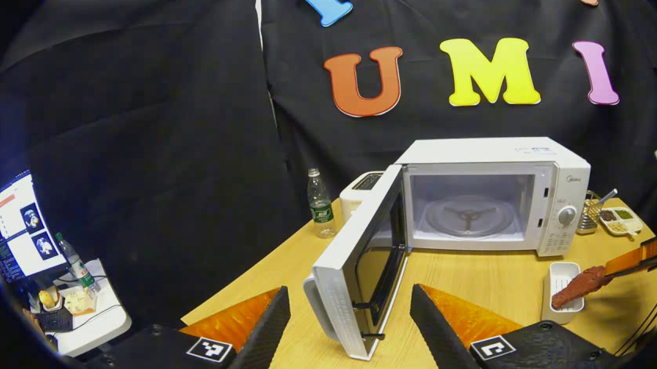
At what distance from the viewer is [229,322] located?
0.10m

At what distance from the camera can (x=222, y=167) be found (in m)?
0.87

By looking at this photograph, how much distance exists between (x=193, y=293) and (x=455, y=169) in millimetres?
1062

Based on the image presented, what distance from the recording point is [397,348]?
29.5cm

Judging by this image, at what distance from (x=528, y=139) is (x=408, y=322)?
0.59m

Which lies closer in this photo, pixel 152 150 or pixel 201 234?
pixel 152 150

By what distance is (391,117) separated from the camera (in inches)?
33.32

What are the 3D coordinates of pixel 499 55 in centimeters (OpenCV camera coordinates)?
(57.3, -50.9, 59.8)

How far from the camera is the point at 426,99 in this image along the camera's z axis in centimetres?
77.5

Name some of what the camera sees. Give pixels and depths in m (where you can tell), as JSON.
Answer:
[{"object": "lit screen", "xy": [16, 223]}, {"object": "microwave door", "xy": [357, 271], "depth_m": 0.246}]

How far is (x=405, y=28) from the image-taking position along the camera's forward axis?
70.7 centimetres

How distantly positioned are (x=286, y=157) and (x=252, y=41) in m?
0.58

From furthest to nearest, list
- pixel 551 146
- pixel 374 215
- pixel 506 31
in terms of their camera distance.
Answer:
pixel 506 31 > pixel 551 146 > pixel 374 215

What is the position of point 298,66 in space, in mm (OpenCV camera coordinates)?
(-131, -528, 893)

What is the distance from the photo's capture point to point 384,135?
87.5 centimetres

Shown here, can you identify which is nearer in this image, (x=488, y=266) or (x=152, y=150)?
(x=488, y=266)

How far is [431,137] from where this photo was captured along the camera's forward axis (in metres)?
0.81

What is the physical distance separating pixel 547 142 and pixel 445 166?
32.9 centimetres
